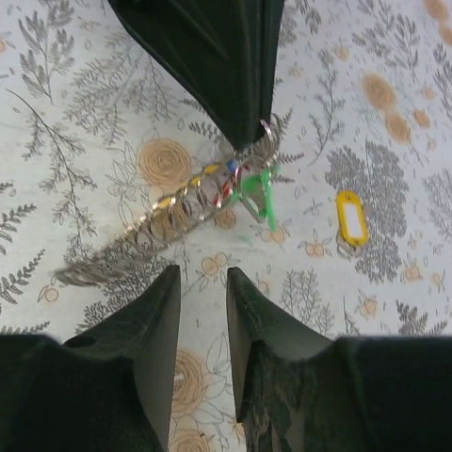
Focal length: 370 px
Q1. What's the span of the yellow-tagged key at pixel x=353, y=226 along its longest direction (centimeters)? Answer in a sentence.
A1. End to end, the yellow-tagged key at pixel x=353, y=226 spans about 4.8 centimeters.

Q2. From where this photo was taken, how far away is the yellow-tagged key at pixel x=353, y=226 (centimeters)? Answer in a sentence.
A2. The camera is separated from the yellow-tagged key at pixel x=353, y=226 by 29.6 centimeters.

